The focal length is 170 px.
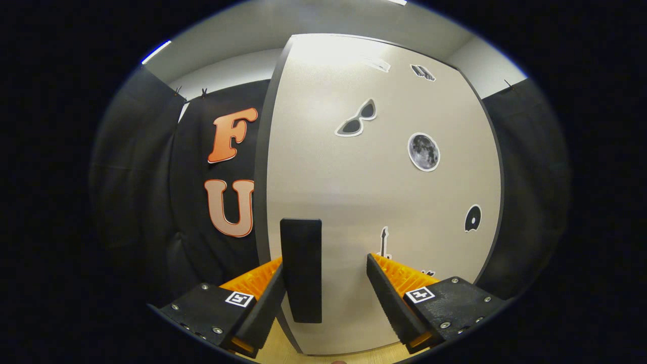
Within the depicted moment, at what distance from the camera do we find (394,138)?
16.4cm

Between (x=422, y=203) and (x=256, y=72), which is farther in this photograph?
(x=256, y=72)

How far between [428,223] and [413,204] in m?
0.037

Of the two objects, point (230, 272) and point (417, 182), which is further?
point (230, 272)

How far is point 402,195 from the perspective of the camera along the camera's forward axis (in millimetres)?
163

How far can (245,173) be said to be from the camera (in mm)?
587

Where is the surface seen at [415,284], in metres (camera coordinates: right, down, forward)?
(0.059, 0.075, 0.082)

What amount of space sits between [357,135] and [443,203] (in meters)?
0.141

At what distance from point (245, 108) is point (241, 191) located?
0.446 meters

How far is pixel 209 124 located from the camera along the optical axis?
2.014 ft

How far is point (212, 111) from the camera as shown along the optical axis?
624mm

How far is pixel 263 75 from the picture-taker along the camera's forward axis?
0.674 metres

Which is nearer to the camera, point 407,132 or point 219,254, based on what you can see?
point 407,132

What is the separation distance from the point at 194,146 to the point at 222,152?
0.721 feet

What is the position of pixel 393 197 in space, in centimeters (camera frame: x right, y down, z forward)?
(6.7, 1.0, 16.2)

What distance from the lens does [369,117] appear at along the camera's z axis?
0.162 metres

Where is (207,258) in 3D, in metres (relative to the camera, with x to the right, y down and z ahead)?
(-0.567, 0.374, 0.554)

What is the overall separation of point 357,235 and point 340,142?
0.348 feet

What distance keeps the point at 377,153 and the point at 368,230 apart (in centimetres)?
9.0

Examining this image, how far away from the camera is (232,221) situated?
56.9 cm

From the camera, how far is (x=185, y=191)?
1.891 ft
